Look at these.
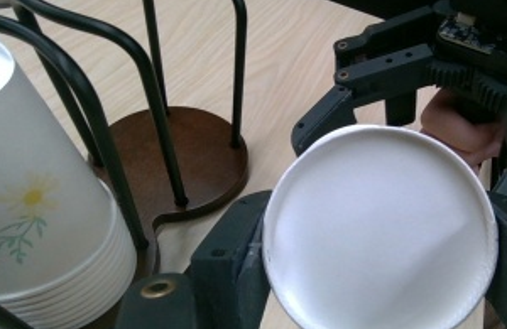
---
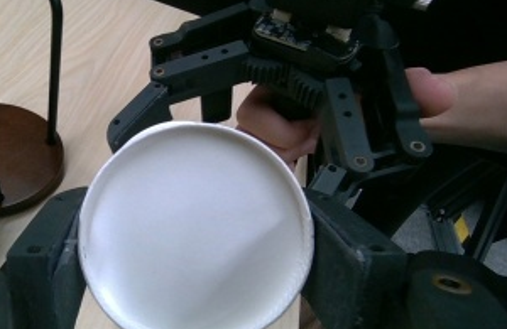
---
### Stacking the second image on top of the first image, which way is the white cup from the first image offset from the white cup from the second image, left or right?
Right

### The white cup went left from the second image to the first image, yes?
No

